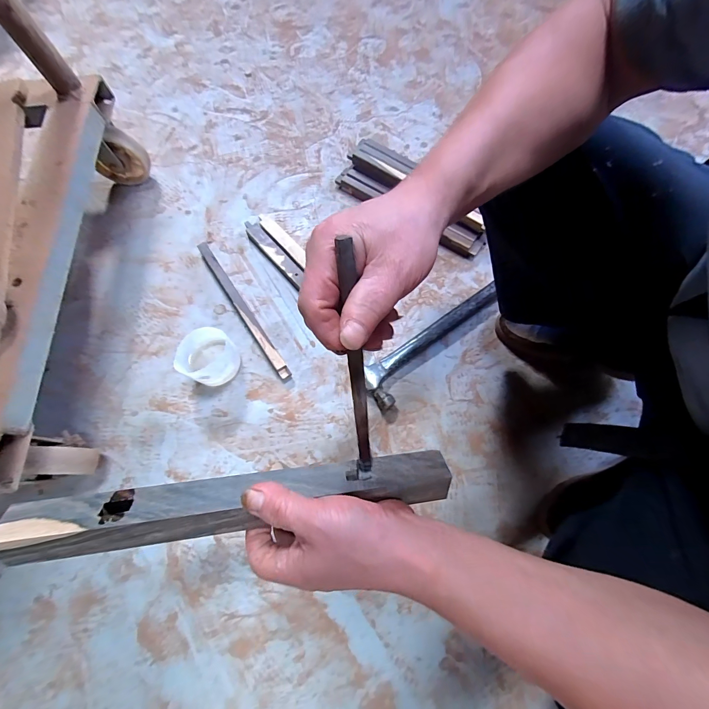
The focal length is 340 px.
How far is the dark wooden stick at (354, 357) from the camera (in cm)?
22.8
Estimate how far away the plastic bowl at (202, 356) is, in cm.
62.5
